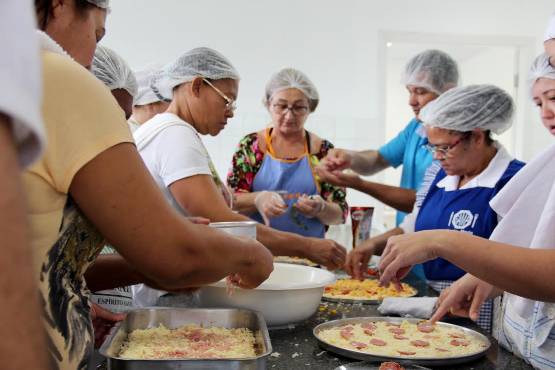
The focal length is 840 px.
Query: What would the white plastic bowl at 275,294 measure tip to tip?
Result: 0.31 m
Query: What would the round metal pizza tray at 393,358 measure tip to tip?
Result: 0.35 m
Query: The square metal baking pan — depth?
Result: 1.50 m
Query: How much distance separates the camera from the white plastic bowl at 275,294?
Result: 1.86 m
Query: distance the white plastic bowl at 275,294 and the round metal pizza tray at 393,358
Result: 0.34 m
